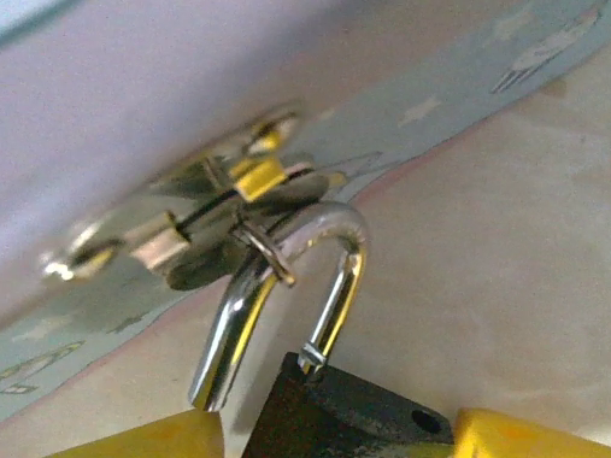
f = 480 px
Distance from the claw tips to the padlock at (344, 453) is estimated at 0.9 centimeters.
